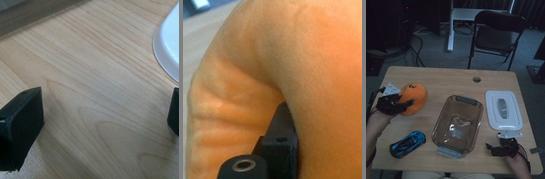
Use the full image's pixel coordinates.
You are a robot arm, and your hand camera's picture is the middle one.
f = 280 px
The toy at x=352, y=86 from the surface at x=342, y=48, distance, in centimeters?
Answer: roughly 1.1 centimeters
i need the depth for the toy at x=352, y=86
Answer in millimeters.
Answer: roughly 74 millimeters
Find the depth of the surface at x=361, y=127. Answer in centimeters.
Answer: roughly 7.5 centimeters
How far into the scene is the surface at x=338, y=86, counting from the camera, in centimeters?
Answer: roughly 7.5 centimeters
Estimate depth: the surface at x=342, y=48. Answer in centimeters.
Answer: roughly 7.5 centimeters
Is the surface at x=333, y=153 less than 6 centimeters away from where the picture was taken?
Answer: no
